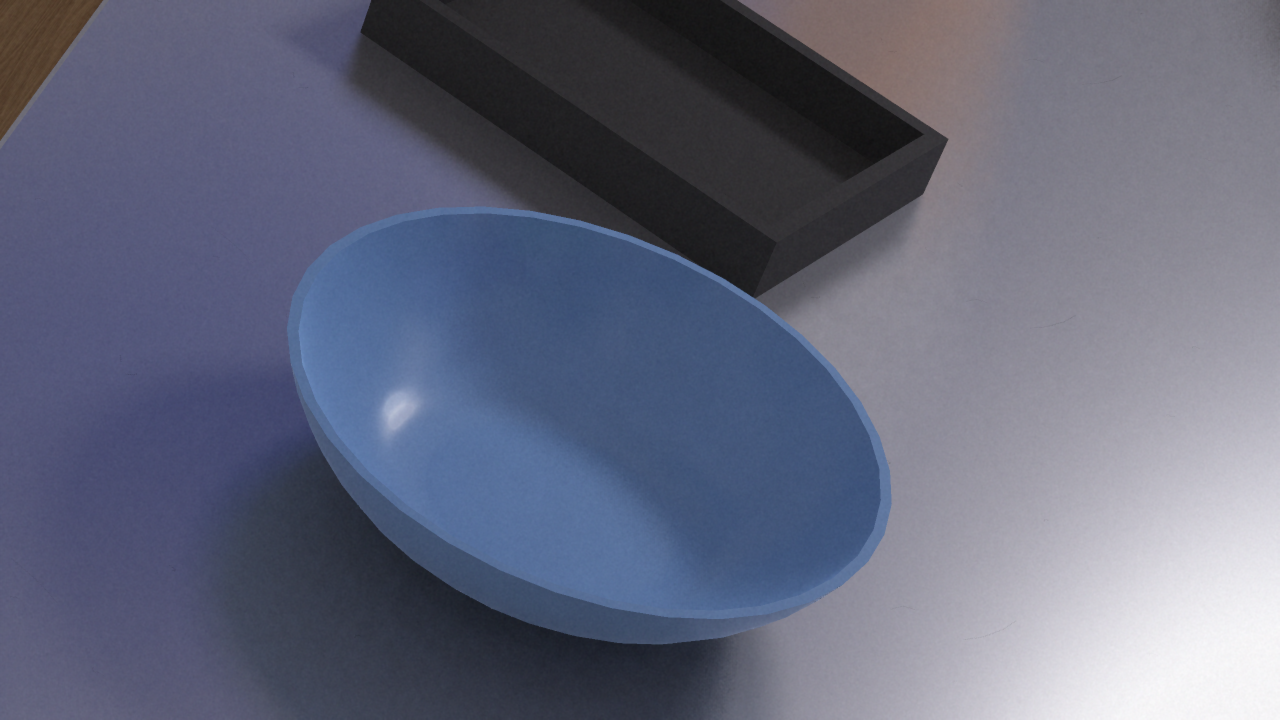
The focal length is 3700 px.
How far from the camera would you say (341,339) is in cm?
95.2

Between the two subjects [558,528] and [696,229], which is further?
[696,229]

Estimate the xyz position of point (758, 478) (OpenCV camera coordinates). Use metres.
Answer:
(0.031, 0.031, 0.979)

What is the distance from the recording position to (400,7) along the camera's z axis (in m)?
1.108

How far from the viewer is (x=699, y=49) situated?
3.854 feet

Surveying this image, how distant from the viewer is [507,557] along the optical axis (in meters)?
0.935

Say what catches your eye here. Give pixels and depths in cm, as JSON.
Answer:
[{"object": "bowl", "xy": [584, 425], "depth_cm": 99.0}]

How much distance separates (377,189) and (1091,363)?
0.731 feet

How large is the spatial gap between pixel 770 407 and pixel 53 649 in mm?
222

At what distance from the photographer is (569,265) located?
0.999 m

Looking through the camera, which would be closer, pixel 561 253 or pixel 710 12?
pixel 561 253

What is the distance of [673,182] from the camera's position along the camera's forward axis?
1.075m

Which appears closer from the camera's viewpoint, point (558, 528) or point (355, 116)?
point (558, 528)

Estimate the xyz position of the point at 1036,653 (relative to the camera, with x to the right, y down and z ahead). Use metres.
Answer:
(0.105, 0.078, 0.984)

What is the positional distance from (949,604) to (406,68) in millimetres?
249

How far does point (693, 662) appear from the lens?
933 mm

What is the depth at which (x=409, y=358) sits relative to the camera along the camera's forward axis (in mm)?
973

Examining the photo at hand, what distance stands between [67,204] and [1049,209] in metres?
0.335
